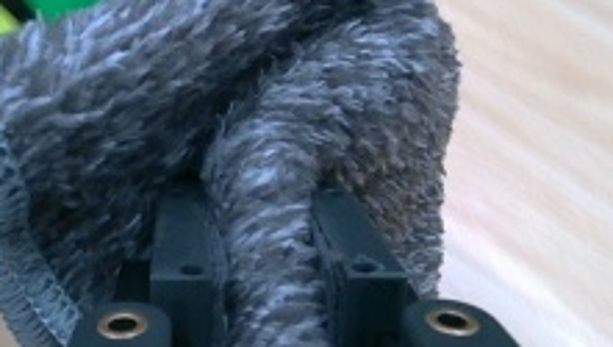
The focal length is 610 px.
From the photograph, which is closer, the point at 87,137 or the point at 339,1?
the point at 87,137

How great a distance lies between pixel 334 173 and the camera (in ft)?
0.321

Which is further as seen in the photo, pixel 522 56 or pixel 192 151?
pixel 522 56

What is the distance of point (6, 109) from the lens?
2.84 inches

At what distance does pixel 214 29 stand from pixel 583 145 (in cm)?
21.9

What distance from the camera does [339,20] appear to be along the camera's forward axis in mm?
102

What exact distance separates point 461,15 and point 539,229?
14.1 centimetres

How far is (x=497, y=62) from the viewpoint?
1.000 ft

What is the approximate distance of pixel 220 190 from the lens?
91 mm

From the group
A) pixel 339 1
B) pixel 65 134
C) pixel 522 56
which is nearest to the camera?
pixel 65 134

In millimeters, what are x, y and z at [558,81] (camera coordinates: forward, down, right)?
(297, -41, 112)

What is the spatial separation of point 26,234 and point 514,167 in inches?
8.33

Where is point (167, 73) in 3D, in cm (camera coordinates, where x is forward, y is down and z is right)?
(8.4, -1.4, -2.0)

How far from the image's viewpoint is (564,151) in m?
0.264

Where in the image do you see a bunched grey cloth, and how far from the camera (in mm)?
(237,112), 95 mm

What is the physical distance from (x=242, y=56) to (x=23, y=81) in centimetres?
3.3

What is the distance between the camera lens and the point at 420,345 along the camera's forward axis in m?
0.068

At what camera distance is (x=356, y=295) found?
76 mm
